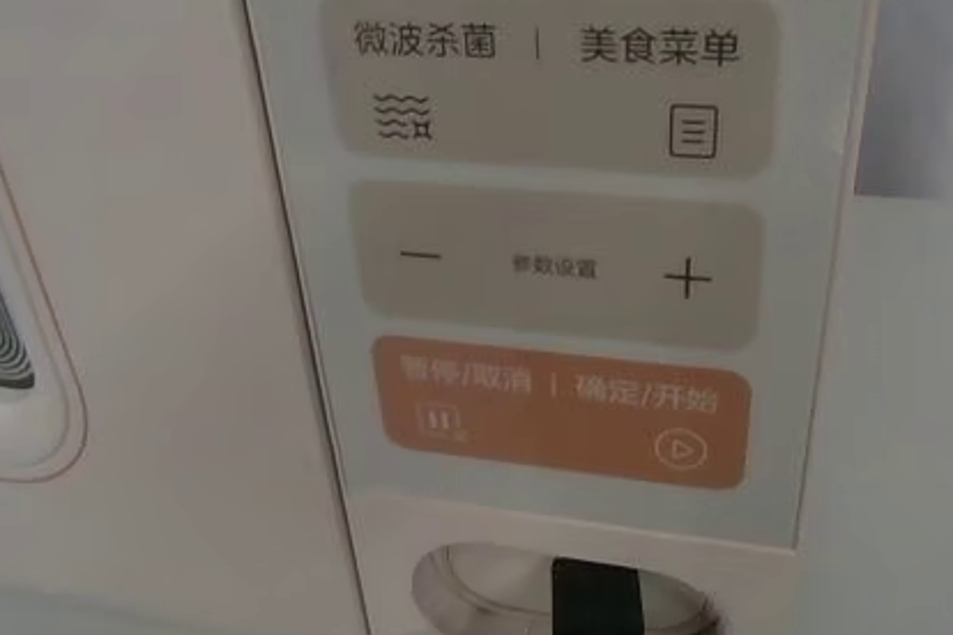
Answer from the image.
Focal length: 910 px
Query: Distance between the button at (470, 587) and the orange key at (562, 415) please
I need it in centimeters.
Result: 4.8 cm
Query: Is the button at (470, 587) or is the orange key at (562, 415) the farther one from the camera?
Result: the button
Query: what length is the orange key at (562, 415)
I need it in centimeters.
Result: 5.8 cm
